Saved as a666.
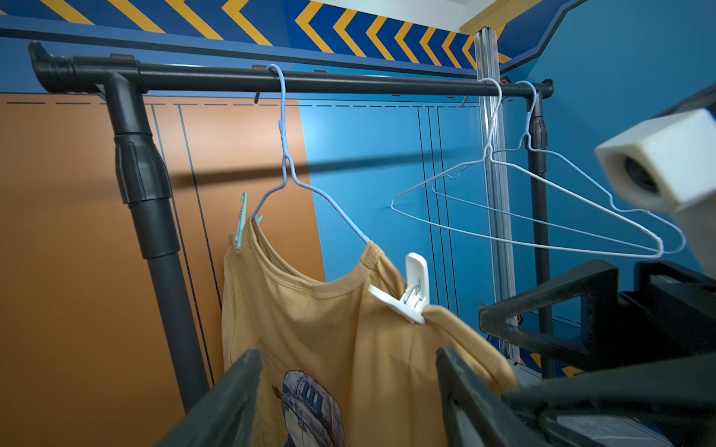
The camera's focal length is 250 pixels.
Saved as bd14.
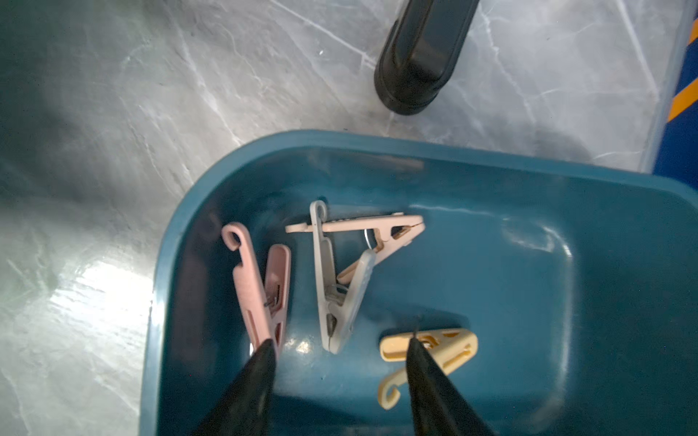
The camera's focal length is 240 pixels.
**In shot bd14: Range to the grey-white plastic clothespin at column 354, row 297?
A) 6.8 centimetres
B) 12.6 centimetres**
B

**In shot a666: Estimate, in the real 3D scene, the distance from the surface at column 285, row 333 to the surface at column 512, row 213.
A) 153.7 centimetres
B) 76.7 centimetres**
B

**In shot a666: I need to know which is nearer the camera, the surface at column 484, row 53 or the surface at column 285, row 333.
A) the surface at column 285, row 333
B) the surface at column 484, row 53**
A

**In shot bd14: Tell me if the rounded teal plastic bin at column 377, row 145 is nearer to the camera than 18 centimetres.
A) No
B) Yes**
B

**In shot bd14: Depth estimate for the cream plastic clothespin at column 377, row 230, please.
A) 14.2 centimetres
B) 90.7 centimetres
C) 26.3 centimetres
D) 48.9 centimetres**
A

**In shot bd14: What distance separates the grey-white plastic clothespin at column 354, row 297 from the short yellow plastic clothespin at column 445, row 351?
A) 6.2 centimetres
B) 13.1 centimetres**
A

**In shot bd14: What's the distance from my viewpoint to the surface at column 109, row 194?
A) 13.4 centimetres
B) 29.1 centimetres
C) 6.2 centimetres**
A

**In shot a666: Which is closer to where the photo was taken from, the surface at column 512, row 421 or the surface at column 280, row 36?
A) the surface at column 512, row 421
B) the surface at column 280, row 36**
A

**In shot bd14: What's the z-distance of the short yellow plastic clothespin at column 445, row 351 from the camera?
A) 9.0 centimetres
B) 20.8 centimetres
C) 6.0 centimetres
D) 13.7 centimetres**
D

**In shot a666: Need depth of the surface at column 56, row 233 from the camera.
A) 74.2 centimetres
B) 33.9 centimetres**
B

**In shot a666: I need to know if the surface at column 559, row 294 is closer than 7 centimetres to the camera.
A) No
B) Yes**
A

